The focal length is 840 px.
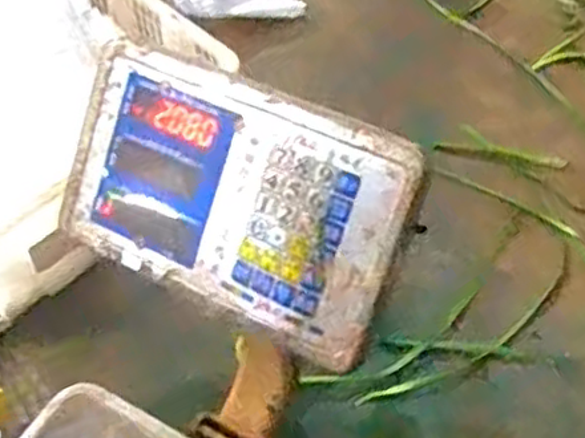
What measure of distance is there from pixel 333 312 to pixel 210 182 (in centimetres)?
11.8

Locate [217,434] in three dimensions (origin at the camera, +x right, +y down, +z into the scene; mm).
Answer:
(-68, 197, 777)

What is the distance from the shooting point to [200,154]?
56.2 cm

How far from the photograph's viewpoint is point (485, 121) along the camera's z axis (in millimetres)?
1060

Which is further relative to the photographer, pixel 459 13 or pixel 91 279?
pixel 459 13

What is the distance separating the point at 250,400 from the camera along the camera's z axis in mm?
784

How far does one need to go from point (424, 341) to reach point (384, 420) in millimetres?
91

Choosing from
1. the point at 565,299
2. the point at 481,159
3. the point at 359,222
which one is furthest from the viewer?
the point at 481,159

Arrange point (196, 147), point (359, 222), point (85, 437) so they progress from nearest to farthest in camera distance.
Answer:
point (359, 222) → point (196, 147) → point (85, 437)

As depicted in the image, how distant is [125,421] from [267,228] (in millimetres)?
297

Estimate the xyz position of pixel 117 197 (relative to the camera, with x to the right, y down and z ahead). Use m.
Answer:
(-0.122, -0.016, 0.589)

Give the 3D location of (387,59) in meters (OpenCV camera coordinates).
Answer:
(0.132, -0.222, 1.150)

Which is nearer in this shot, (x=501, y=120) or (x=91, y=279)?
(x=91, y=279)

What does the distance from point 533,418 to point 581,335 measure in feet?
0.362

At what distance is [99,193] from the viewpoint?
1.935 feet

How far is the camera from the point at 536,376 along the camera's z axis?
0.863 m

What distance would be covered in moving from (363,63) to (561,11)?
0.941 ft

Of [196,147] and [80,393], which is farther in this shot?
[80,393]

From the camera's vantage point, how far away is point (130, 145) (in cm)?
57.8

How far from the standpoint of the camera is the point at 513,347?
2.881 feet

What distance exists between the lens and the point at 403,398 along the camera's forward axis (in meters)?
0.852

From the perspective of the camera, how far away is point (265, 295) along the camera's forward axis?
54.0 cm

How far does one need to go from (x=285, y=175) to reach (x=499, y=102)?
0.627 m
